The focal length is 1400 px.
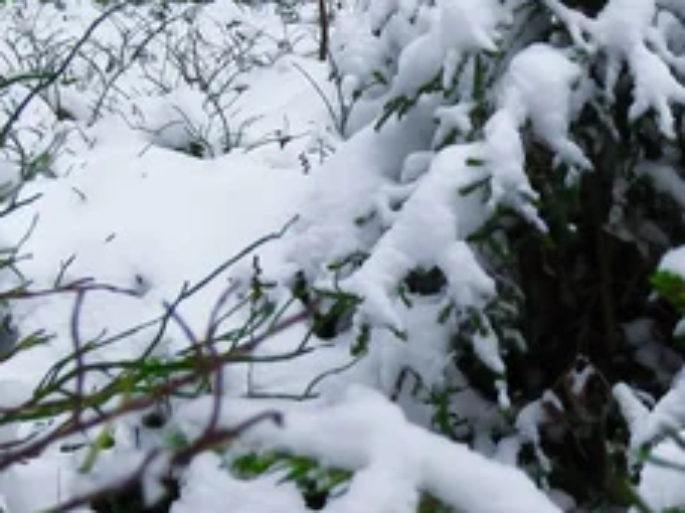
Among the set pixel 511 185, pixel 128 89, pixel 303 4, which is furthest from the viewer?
pixel 303 4

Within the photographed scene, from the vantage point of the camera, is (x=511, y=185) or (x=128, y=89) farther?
(x=128, y=89)

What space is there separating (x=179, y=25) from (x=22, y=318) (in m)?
3.90

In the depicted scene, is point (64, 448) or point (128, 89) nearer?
point (64, 448)

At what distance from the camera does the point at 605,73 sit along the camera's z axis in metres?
2.08

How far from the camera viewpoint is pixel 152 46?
598cm

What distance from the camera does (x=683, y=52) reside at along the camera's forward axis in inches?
86.0

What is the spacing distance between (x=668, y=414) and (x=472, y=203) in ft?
1.67

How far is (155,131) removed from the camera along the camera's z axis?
4.23 metres

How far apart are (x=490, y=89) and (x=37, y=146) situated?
222 centimetres

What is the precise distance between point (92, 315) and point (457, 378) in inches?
34.3

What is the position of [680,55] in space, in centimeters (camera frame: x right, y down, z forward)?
(53, -32, 215)

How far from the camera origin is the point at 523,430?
207 cm

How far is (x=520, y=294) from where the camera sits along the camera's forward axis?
83.3 inches

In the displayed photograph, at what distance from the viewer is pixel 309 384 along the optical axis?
6.90 feet

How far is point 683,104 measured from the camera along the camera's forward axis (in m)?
2.05

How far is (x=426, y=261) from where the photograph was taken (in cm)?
200

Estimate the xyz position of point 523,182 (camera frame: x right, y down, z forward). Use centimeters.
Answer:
(25, -10, 194)

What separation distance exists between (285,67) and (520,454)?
3.29 metres

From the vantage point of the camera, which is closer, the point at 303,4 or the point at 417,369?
the point at 417,369

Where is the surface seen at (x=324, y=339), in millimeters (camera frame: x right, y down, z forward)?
(-29, 144, 2481)

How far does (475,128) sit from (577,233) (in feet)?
0.77

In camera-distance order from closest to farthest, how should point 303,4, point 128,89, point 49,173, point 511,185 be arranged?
point 511,185 → point 49,173 → point 128,89 → point 303,4
